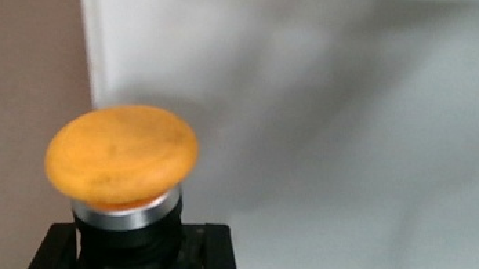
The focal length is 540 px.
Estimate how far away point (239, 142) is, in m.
0.185
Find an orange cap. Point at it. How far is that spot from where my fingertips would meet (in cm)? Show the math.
Where the fingertips would meet: pixel (142, 257), depth ≈ 16.4 cm
Orange cap: pixel (116, 157), depth ≈ 13.2 cm
Forward = object depth − fingertip depth = 13.2 − 16.4 = -3.2 cm
Right of the fingertips ≈ -0.4 cm
Down from the fingertips ≈ -3.6 cm
Distance = √(forward² + right² + down²) = √((-3.2)² + (-0.4)² + (-3.6)²) = 4.8 cm
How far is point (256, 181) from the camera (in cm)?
19.1
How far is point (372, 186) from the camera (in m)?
0.187
